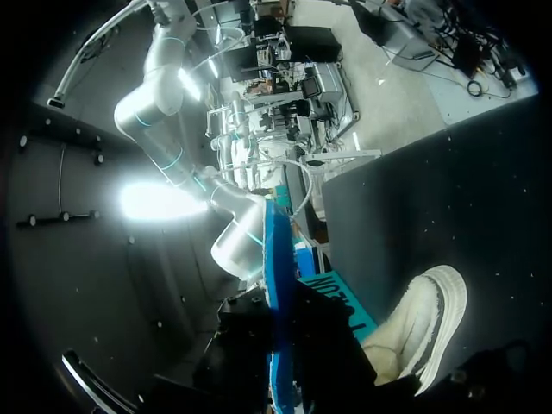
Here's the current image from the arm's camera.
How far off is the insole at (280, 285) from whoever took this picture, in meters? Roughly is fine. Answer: About 0.1 m from the camera.
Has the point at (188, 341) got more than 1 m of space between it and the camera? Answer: Yes
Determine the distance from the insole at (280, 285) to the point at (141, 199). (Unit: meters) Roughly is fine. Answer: I get 2.1 m.
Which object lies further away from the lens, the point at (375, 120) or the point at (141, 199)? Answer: It's the point at (141, 199).
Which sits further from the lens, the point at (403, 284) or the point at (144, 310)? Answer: the point at (144, 310)
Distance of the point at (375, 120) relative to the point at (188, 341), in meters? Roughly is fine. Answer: The distance is about 4.0 m.
